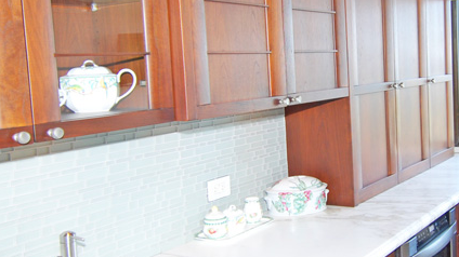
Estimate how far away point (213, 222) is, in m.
1.945
